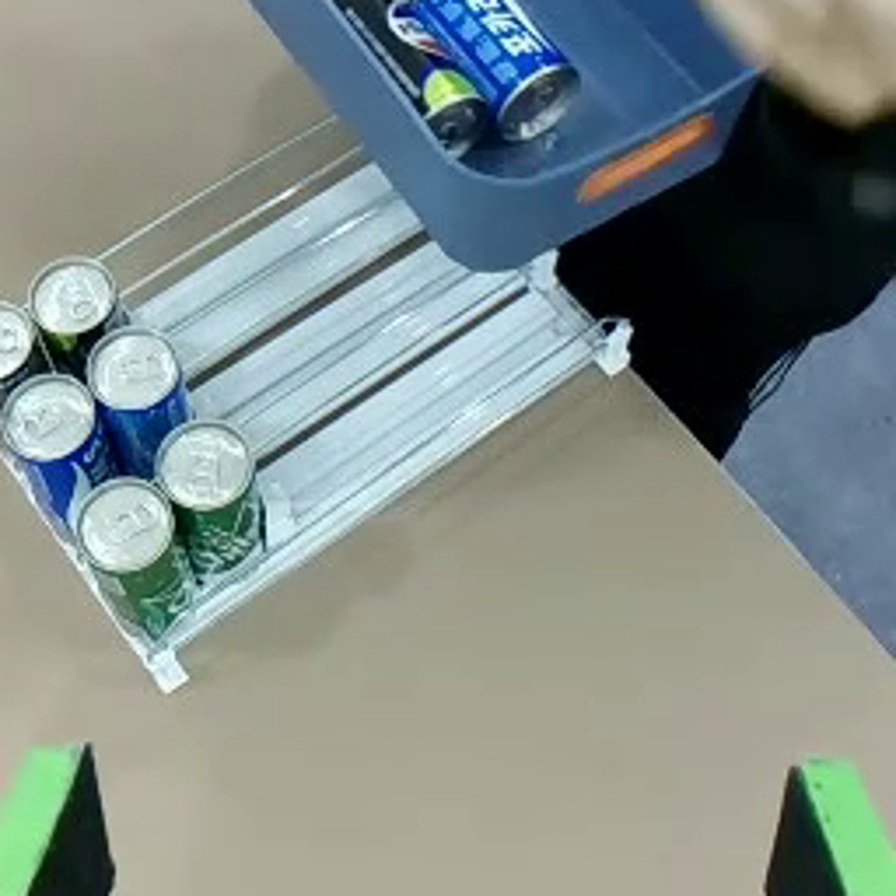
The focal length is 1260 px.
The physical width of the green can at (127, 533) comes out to 5 cm.
